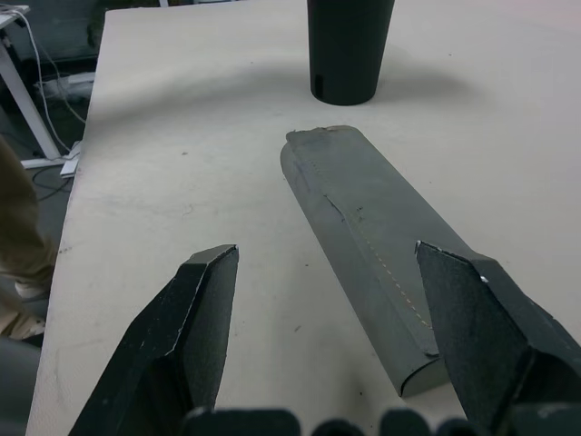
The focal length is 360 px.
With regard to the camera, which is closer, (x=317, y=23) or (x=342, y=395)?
(x=342, y=395)

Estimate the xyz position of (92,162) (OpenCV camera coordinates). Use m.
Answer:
(-0.118, -0.034, 0.216)

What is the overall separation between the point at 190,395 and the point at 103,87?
30.4 centimetres

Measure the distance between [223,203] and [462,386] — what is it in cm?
13.6

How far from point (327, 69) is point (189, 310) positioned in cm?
22.5

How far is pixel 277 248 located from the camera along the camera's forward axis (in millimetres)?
159

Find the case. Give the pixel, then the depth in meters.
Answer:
(372, 245), 0.122 meters

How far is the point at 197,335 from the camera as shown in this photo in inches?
2.52

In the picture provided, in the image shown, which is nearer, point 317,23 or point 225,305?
point 225,305

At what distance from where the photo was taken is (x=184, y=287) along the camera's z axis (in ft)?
0.222

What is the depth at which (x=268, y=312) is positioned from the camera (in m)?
0.135

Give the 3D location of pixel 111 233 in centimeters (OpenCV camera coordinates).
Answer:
(-8.3, 0.7, 17.0)

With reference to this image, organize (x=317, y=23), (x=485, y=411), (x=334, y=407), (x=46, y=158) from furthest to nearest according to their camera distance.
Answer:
1. (x=46, y=158)
2. (x=317, y=23)
3. (x=334, y=407)
4. (x=485, y=411)

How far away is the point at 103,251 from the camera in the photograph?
0.162 m

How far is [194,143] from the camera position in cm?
22.8

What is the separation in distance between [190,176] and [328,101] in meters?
0.121

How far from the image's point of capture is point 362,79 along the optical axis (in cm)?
25.1

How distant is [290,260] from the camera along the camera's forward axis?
154 millimetres
